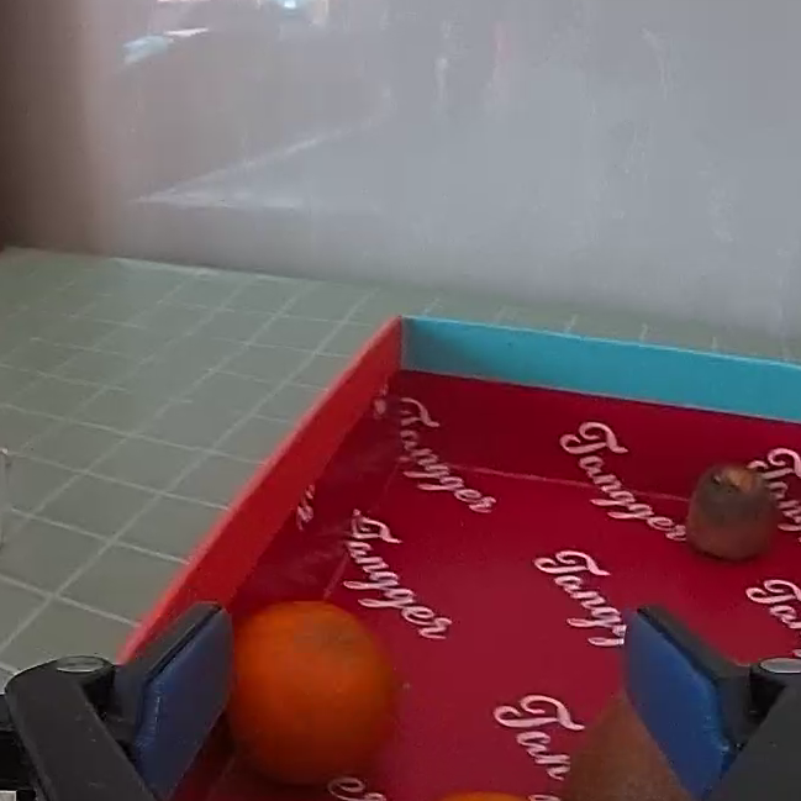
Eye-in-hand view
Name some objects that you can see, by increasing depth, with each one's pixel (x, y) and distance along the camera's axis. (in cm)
orange fruit: [312, 699], 18.2 cm
dark brown walnut: [731, 514], 28.0 cm

